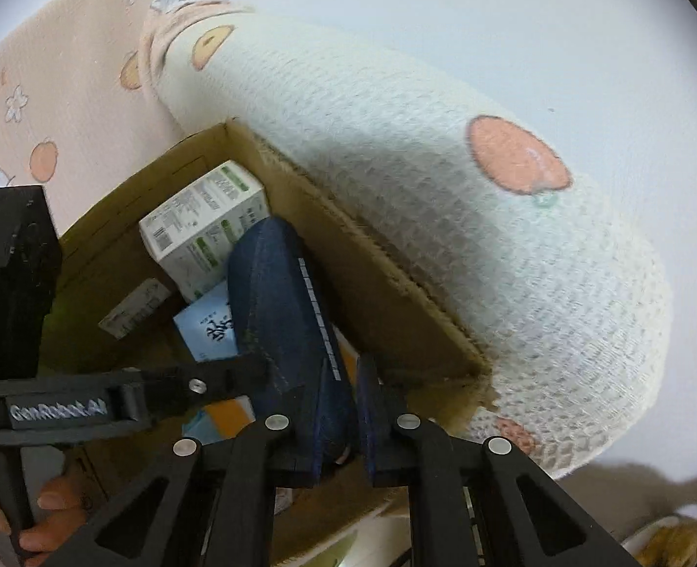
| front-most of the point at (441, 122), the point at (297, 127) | point at (441, 122) |
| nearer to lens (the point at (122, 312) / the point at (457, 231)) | point at (457, 231) |
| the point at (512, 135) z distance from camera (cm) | 12.0 |
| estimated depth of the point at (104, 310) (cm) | 20.2 |
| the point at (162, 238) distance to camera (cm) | 16.9 |
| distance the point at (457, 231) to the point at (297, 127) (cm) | 10.7 |
